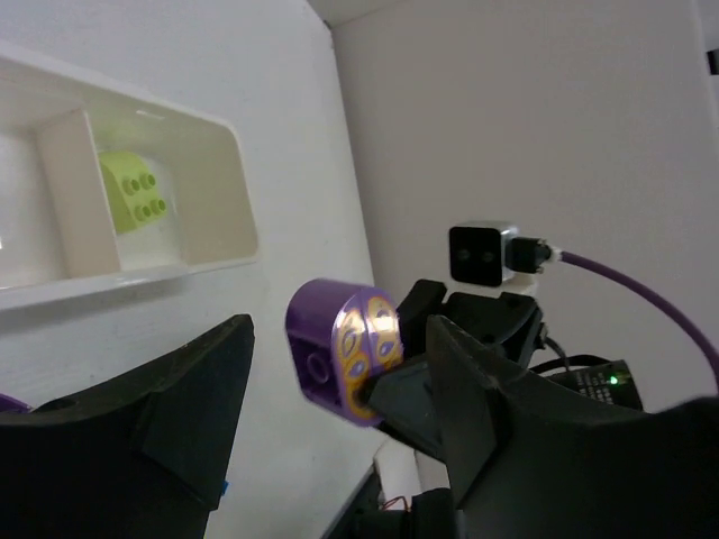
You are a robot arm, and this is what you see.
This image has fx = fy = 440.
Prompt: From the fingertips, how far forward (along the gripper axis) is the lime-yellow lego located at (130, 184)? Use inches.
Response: About 4.6 in.

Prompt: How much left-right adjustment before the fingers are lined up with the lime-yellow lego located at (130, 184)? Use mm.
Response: 126 mm to the left.

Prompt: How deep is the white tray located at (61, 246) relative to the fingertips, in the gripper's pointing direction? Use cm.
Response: About 7.6 cm.

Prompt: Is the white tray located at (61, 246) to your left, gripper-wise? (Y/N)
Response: Y.

